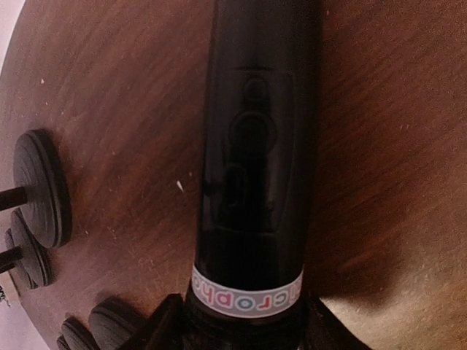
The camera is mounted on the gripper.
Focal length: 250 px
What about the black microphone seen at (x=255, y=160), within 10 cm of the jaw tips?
Yes
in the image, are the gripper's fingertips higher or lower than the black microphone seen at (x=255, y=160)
Lower
